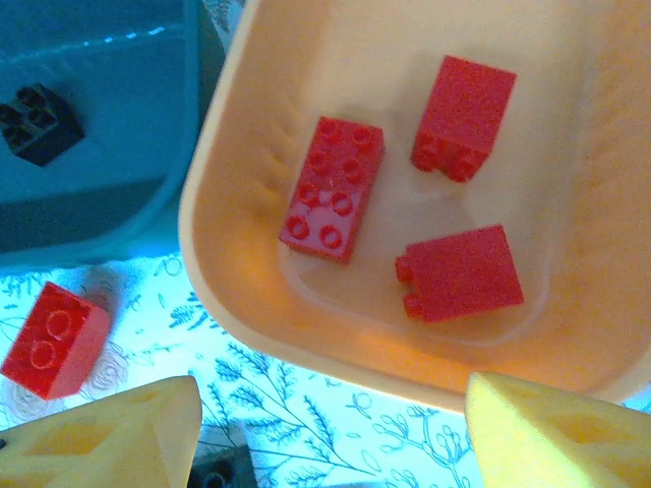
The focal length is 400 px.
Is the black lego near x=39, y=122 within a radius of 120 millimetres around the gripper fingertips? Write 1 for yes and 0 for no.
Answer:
0
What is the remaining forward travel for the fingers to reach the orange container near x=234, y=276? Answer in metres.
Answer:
0.065 metres
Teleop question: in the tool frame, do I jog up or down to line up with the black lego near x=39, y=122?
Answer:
up
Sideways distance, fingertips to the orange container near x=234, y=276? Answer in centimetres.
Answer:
left by 3.7 centimetres
